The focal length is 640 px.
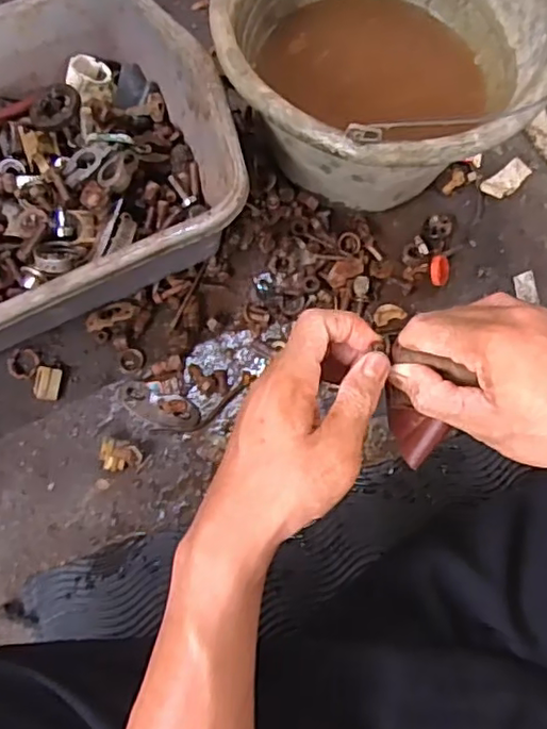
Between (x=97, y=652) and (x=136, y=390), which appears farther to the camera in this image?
(x=136, y=390)

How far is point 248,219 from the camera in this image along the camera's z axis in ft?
1.875

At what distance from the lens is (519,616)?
0.417 m

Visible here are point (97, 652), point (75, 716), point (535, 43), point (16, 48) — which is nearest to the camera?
point (75, 716)

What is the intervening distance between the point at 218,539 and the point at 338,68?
1.362 feet

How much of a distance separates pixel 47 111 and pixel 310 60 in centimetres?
22.9

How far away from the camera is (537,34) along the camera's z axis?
46.9cm

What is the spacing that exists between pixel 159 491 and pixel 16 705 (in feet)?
0.700

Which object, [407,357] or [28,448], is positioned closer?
[407,357]

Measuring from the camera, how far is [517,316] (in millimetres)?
323

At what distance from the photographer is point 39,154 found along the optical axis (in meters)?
0.503

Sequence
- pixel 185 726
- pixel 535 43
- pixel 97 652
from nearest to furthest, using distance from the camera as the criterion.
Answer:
pixel 185 726 → pixel 97 652 → pixel 535 43

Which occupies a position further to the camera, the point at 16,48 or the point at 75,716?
the point at 16,48

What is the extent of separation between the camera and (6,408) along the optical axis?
522 mm

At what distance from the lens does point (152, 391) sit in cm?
52.9

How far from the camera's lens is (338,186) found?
52.8 cm

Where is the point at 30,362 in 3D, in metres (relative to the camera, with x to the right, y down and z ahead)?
(-0.203, -0.002, 0.532)

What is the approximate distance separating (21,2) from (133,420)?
34.8 cm

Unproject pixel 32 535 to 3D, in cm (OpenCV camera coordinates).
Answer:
(-18.6, 13.1, 49.9)

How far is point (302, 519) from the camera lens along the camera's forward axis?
31.9 cm

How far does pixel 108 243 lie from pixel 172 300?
82 millimetres

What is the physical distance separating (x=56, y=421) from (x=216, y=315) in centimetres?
16.0

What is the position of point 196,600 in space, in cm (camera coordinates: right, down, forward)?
(-3.6, 10.9, 30.3)
